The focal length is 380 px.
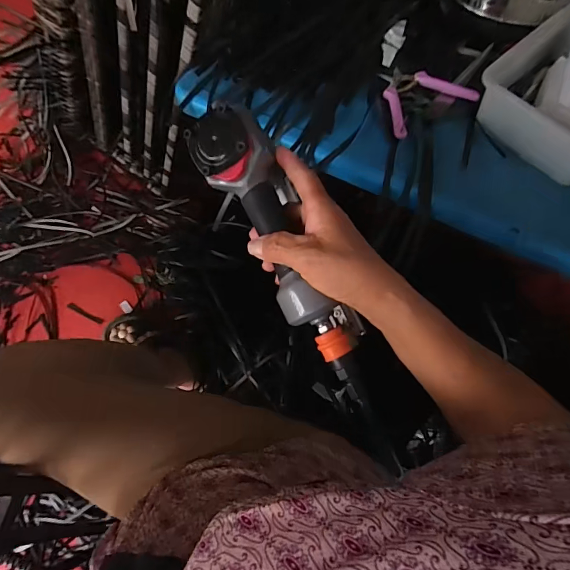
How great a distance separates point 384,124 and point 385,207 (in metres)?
0.130

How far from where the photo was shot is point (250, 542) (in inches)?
8.92

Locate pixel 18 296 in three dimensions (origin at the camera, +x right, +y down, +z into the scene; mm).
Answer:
(-663, 29, 946)

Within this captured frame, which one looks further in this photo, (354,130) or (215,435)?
(354,130)

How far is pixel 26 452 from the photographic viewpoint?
398 millimetres

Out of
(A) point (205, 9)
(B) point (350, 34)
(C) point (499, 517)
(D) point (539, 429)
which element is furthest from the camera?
(B) point (350, 34)

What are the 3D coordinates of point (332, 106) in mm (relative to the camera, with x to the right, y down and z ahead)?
(71, -264, 562)

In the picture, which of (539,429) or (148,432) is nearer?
(539,429)

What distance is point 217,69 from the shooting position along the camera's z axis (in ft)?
1.868

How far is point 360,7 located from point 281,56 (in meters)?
0.169

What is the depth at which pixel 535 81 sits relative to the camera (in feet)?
1.974

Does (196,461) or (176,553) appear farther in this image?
(196,461)

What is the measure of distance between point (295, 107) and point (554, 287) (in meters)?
0.826

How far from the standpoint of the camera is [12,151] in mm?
1078

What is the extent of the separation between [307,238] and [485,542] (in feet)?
0.698

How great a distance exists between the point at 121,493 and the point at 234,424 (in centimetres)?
15.1

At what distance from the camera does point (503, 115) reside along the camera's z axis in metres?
0.537

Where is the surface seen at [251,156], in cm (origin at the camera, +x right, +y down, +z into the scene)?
(-2.8, -10.8, 31.8)

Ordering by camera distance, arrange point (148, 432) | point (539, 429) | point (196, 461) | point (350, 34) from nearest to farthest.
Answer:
point (539, 429)
point (196, 461)
point (148, 432)
point (350, 34)

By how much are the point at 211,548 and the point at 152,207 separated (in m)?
0.945

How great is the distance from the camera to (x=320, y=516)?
0.226 metres

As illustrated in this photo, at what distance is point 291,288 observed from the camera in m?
0.322

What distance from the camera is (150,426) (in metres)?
0.474
